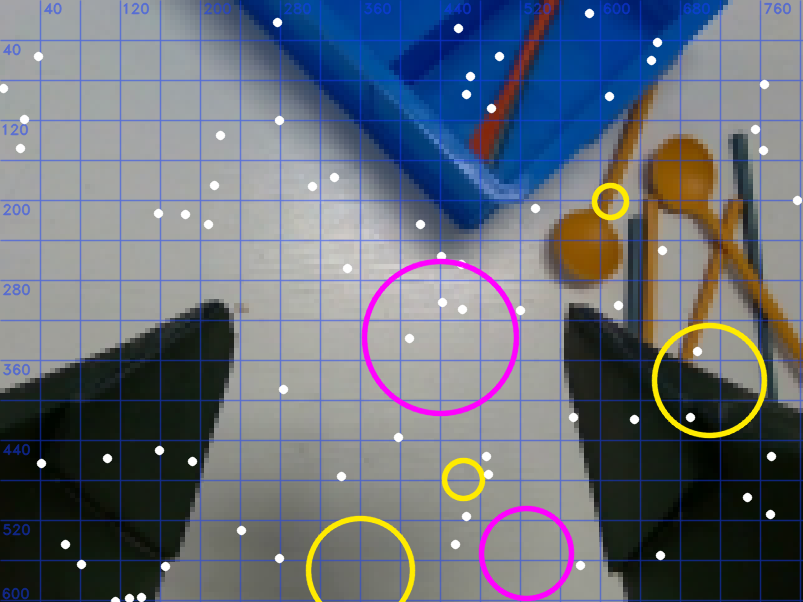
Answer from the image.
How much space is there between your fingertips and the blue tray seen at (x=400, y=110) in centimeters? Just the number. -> 13.5
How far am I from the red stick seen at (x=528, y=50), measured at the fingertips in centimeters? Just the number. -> 24.8
